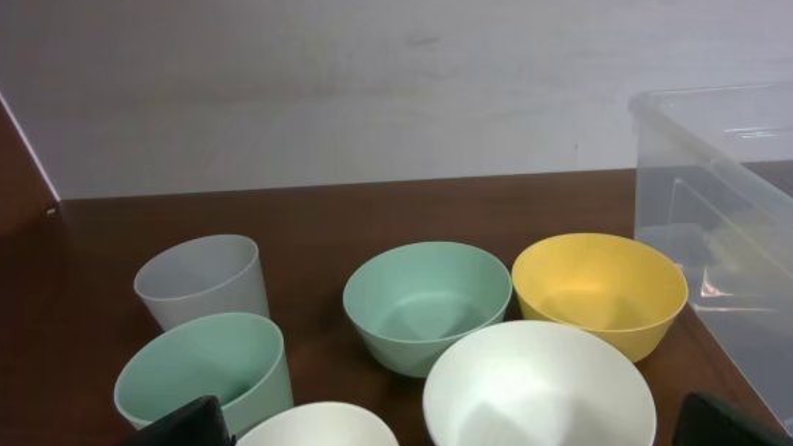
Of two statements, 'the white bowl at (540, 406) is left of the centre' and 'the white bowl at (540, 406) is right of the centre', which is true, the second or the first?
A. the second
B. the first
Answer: A
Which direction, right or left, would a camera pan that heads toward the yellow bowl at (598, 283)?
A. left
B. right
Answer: B
